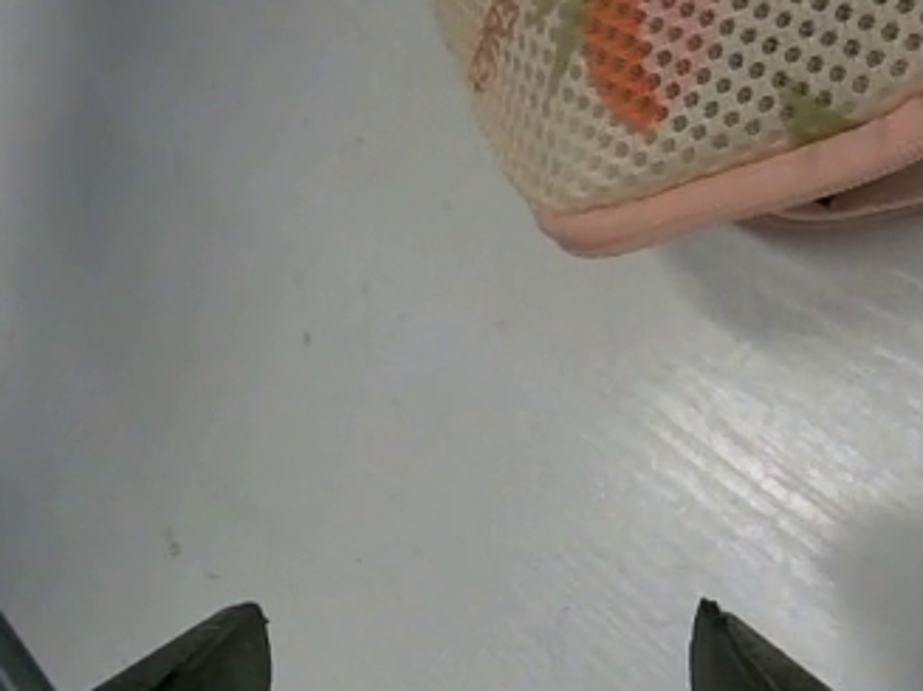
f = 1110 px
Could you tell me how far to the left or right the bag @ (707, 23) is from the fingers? Measured sideways from the fingers, the position of the bag @ (707, 23) is 3.1cm to the right.
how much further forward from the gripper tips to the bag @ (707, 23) Along the tool axis, the bag @ (707, 23) sits beyond the tool tip by 6.4cm.
